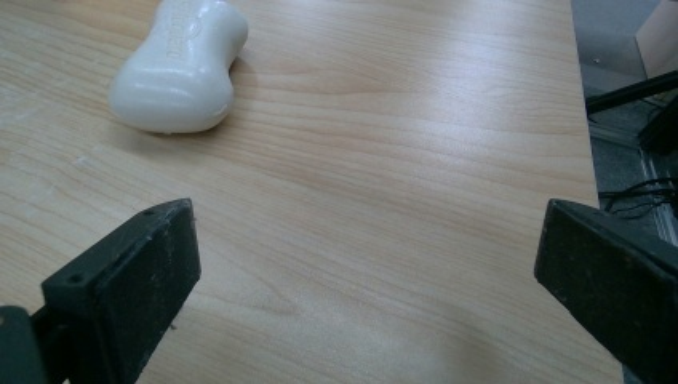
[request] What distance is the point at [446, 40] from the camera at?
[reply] 225 millimetres.
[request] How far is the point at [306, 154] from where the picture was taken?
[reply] 155 millimetres.
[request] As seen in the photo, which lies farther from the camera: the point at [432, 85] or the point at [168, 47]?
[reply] The point at [432, 85].
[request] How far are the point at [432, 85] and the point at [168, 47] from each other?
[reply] 133 millimetres.
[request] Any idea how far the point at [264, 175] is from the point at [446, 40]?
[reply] 157 millimetres.
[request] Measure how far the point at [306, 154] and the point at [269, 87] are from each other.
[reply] 54 millimetres.
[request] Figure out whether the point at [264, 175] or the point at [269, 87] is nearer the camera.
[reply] The point at [264, 175].
